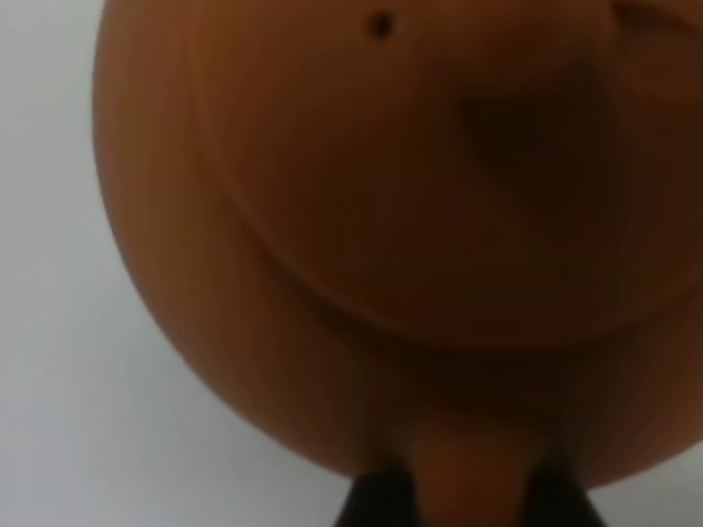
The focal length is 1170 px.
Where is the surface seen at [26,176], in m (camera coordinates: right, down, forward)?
(-0.089, -0.024, 0.330)

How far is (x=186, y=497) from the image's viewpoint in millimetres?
289

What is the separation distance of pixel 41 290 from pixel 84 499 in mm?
57

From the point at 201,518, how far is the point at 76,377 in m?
0.057

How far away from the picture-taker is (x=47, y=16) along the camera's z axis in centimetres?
32.6

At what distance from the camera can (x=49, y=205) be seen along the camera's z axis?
12.74 inches

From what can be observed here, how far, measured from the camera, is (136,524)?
30.2cm

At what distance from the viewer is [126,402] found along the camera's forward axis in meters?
0.304

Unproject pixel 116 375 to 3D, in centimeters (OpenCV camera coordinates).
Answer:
(-5.9, 2.8, 30.6)

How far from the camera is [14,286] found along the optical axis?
1.093 ft

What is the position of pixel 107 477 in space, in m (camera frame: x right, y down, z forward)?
(-0.062, 0.055, 0.309)

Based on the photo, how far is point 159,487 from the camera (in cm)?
29.6

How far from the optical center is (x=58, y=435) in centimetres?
32.1

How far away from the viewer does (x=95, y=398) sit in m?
0.312
